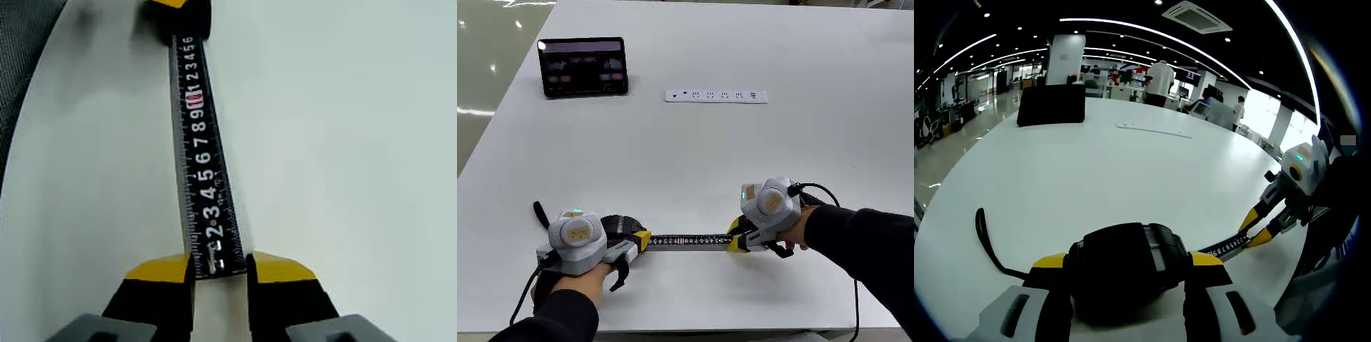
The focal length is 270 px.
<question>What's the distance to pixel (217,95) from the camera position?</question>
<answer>17.5 centimeters</answer>
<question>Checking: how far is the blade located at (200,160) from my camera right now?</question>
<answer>14.0 centimeters</answer>
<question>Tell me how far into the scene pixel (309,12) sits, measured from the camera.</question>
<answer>21.5 centimeters</answer>
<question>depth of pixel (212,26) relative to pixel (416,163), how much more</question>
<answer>5.3 centimeters</answer>
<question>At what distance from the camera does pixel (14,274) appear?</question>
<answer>12.4 centimeters</answer>
